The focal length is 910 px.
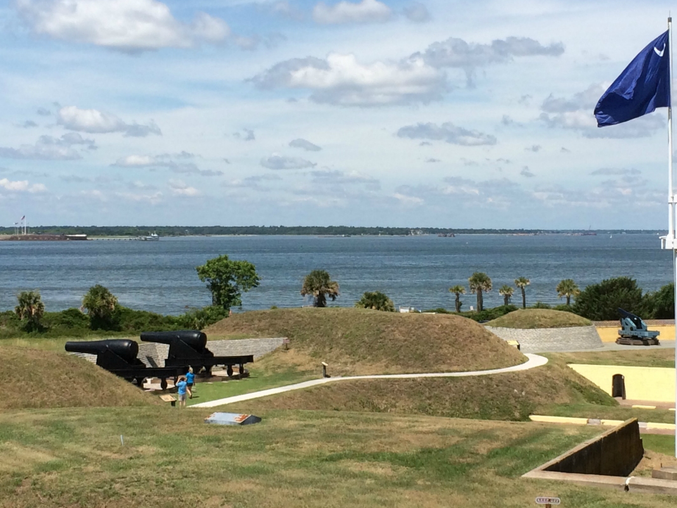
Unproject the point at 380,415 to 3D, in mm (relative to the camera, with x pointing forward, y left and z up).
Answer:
(29636, -1381, -5268)

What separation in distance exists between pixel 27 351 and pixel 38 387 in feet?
14.0

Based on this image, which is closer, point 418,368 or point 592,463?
point 592,463

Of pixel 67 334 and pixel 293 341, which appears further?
pixel 67 334

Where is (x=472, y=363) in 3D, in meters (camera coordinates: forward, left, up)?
(41.44, -6.14, -5.05)

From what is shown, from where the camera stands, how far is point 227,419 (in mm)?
27776

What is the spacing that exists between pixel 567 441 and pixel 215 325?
28.3 metres

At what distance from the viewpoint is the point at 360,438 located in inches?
993

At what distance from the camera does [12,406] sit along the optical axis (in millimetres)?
29591

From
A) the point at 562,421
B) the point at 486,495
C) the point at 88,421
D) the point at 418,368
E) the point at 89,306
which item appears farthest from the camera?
the point at 89,306

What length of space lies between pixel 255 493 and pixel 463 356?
23487 millimetres

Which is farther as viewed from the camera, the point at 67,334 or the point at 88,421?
the point at 67,334

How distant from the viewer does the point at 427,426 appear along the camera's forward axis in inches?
1063

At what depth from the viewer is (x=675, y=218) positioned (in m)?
21.5

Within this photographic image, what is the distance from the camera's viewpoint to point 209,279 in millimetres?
79243

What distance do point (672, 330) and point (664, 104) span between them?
44815 millimetres

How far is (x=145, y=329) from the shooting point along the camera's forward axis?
6467cm

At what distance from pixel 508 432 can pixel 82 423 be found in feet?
40.5

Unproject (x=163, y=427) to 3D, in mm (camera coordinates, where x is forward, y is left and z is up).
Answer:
(26509, 5016, -5025)

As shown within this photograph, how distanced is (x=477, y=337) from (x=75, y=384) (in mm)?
19931

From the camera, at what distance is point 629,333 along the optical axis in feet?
178

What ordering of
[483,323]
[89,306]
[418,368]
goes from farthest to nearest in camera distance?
1. [89,306]
2. [483,323]
3. [418,368]

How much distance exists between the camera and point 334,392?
3579 cm
